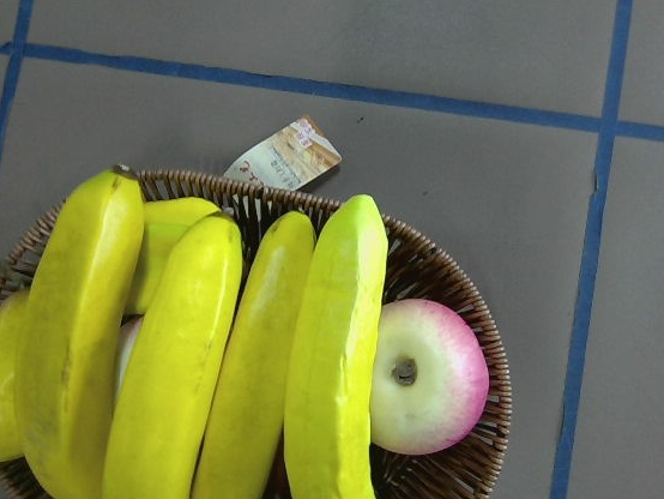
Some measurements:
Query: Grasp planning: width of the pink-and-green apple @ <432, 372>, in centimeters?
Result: 5.9
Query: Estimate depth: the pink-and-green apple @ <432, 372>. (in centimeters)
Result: 26.7
